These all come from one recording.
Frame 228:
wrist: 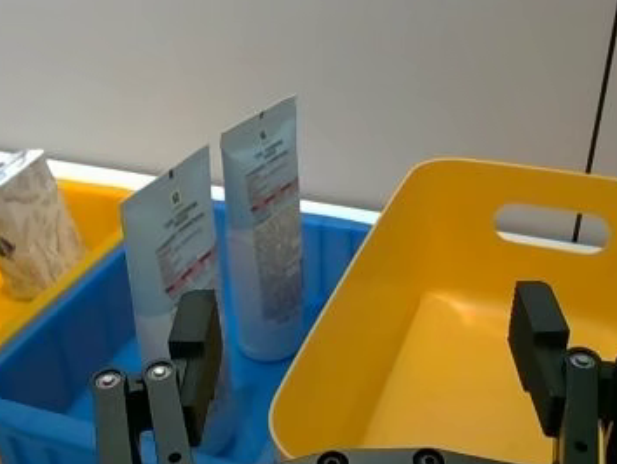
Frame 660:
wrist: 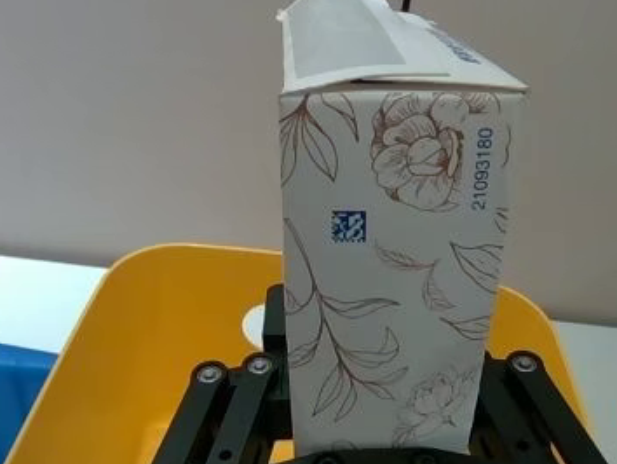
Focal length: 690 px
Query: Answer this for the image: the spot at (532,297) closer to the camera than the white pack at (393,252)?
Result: no
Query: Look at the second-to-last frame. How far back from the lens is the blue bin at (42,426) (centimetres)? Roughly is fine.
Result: 33 centimetres
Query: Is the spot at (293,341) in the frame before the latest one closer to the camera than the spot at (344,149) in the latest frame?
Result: no
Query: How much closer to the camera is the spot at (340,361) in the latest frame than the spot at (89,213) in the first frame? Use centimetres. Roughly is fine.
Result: 45 centimetres
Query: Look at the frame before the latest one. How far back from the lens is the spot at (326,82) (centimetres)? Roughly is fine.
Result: 64 centimetres
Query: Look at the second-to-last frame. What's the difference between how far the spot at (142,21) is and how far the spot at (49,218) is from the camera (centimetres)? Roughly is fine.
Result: 16 centimetres
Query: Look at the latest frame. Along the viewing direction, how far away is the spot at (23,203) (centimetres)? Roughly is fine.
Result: 48 centimetres
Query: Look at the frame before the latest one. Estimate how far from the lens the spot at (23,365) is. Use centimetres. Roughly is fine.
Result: 38 centimetres
